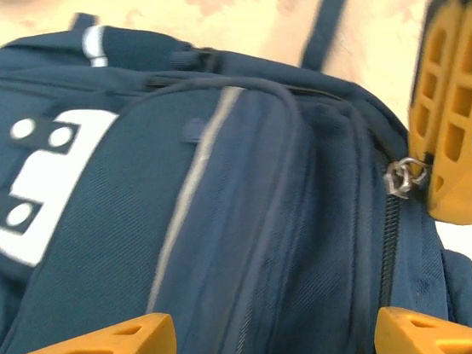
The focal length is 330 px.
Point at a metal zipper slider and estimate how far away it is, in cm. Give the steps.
Location: (400, 179)
Edges: (395, 195), (413, 158)
Span in pixels = √((413 − 395)² + (195 − 158)²) = 41 px
Physical span ≈ 1.4 cm
Depth = focal length × physical span / span in pixels = 330 × 1.4 / 41 = 11.3 cm
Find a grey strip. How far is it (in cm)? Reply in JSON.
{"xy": [230, 94], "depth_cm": 17.4}
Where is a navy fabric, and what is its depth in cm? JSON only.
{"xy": [226, 200], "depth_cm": 14.5}
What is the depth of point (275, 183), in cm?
13.5
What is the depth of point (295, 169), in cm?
13.7
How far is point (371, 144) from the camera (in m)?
0.133
